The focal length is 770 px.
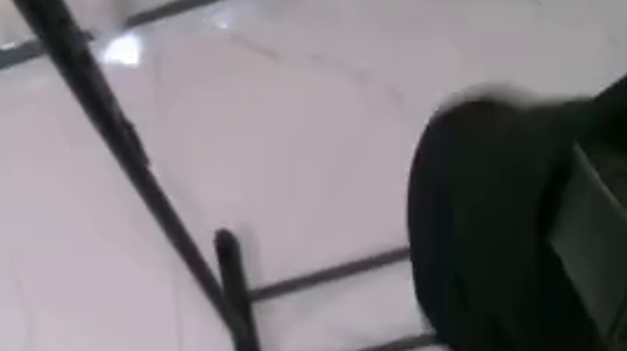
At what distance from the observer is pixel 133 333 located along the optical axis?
1.204 meters

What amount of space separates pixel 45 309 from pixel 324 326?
0.474 metres

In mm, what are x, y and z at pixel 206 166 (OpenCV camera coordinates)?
(-197, -17, 1379)

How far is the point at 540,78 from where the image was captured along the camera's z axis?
1.369m

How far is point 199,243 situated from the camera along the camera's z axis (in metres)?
1.285

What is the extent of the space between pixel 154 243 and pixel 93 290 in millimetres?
132

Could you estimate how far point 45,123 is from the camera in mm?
1504

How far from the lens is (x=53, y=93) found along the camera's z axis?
5.096ft

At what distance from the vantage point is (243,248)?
1264mm

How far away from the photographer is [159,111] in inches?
58.12

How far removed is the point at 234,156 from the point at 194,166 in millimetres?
75

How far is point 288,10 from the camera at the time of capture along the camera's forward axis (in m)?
1.577

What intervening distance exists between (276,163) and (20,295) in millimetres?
506

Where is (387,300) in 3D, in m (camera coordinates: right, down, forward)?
(0.104, 0.185, 1.175)

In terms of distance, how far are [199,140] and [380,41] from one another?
388mm

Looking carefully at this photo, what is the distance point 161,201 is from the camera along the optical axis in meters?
0.829

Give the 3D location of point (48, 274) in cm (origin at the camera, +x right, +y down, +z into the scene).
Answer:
(-46.6, 17.4, 129.2)
